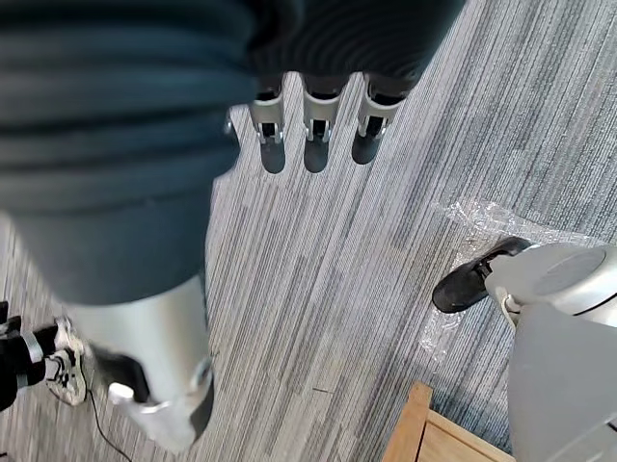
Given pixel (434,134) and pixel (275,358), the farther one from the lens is pixel (275,358).
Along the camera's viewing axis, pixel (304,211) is 0.71 m out.
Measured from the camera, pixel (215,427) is 0.85 m away.
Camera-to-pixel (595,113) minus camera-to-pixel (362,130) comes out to 0.33 m.
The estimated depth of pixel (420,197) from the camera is 0.60 m.
